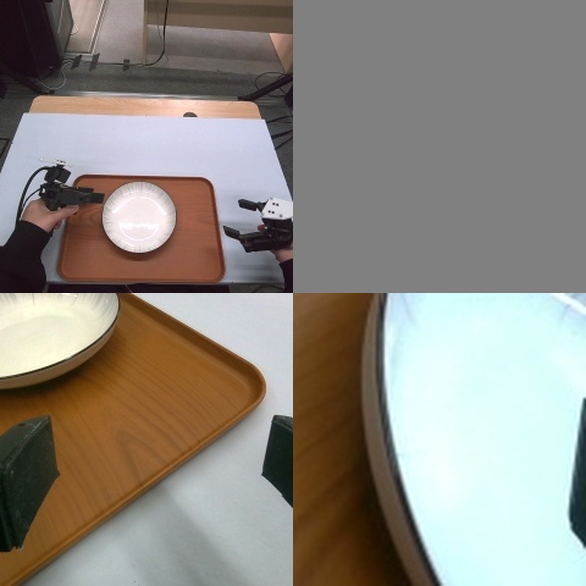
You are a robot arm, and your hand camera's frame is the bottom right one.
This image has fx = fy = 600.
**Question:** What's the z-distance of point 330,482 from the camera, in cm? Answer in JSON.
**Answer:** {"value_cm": 15.8}

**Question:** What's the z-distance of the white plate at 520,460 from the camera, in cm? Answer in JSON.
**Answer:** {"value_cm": 21.7}

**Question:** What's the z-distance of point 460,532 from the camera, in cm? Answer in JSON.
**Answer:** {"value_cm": 18.5}

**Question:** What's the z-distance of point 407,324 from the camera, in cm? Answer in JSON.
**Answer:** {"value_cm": 18.5}

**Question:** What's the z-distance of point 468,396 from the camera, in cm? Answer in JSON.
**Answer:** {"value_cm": 20.6}

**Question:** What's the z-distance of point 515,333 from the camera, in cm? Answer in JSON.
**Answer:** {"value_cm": 23.1}

